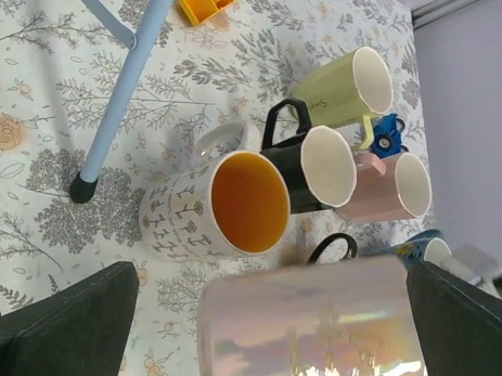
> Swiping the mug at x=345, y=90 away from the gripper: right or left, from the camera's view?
Right.
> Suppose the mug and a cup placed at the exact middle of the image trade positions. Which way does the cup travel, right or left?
Right.
